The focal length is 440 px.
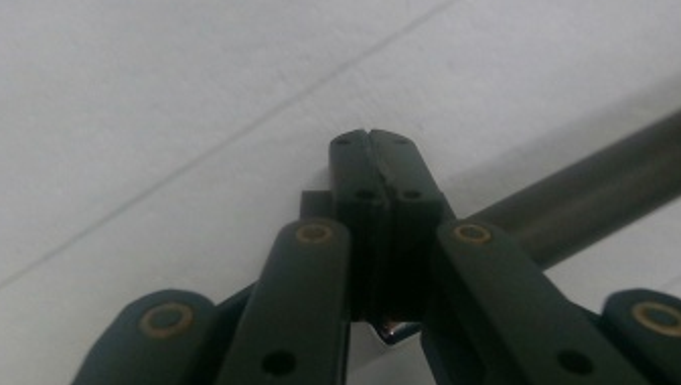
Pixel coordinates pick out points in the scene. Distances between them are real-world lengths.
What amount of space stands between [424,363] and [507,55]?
0.082 m

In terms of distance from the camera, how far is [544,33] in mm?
114

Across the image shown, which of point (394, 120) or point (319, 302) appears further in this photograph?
point (394, 120)

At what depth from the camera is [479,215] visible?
0.359ft

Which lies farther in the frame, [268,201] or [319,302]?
[268,201]

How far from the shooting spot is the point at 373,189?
0.084 metres

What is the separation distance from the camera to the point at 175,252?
10.7 cm

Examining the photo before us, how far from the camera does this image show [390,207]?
8.2 centimetres

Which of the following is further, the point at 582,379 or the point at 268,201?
the point at 268,201

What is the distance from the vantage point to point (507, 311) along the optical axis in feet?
0.202

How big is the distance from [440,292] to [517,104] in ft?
0.198

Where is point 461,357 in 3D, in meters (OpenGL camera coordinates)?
(0.020, -0.027, -0.070)

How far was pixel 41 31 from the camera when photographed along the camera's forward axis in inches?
4.15

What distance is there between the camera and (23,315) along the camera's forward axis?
104 millimetres

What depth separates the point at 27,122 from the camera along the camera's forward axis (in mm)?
105

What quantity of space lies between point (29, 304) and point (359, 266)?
8.3cm

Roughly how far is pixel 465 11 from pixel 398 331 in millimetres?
82

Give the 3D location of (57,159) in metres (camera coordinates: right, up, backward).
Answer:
(-0.068, 0.008, -0.105)

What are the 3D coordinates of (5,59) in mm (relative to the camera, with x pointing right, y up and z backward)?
(-80, 31, -105)

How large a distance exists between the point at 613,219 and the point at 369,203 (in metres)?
0.062
